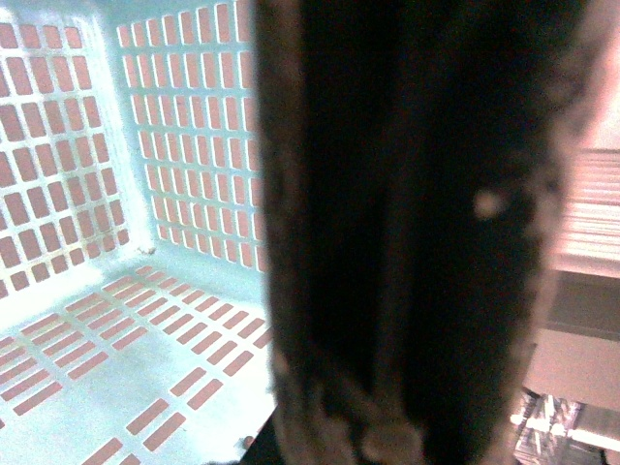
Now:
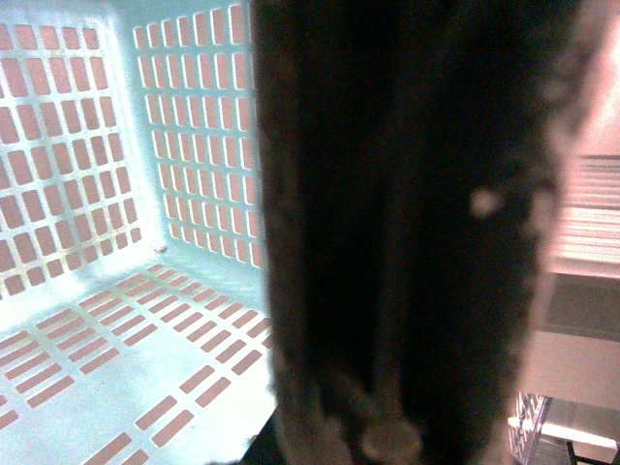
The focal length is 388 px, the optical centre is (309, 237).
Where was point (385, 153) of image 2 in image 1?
on the gripper
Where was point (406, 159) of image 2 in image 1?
on the gripper
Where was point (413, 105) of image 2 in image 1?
on the gripper
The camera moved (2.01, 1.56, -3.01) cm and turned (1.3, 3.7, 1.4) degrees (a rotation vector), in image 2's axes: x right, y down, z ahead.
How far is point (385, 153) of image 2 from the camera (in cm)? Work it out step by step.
Same point in image 1: it moves with the camera, so can't triangulate
Depth by eye ≈ 6.7 cm
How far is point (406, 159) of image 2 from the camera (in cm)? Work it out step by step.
Same point in image 1: it moves with the camera, so can't triangulate
Depth by eye ≈ 6.7 cm
